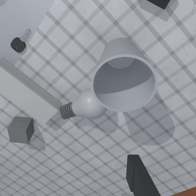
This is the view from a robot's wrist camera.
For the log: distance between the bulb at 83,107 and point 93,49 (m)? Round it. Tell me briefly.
I get 0.09 metres.
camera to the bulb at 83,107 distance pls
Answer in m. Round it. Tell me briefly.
It's roughly 0.31 metres from the lens.
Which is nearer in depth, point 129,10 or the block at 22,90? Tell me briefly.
Point 129,10 is nearer.
